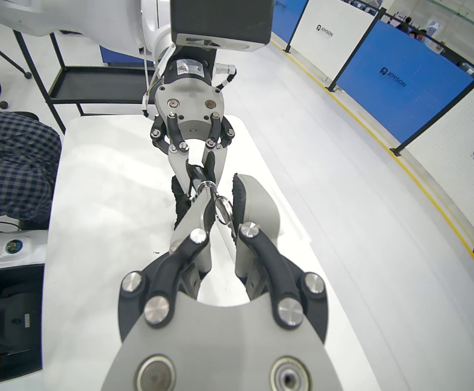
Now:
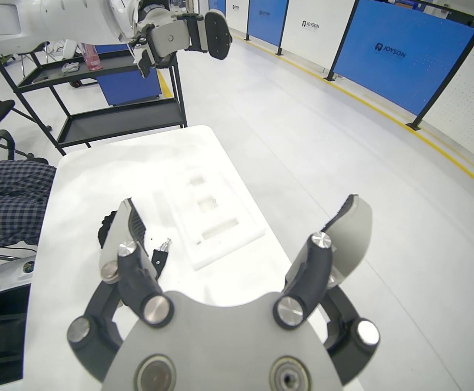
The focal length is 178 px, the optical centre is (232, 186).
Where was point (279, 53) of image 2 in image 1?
[287, 50]
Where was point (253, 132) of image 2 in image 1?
[257, 127]
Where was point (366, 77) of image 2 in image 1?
[364, 96]
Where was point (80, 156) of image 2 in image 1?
[95, 124]
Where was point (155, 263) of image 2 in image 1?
[200, 266]
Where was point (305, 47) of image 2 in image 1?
[314, 52]
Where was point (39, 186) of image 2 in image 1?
[32, 148]
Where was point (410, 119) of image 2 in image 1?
[394, 145]
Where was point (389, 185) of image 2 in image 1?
[370, 202]
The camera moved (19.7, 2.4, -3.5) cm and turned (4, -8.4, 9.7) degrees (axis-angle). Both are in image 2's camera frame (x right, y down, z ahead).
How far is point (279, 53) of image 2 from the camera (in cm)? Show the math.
Same point in image 1: (287, 50)
Lens distortion: too large to triangulate
Estimated depth ≈ 350.9 cm
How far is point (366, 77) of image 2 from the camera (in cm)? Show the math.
Same point in image 1: (364, 96)
Lens distortion: too large to triangulate
Estimated depth ≈ 237.8 cm
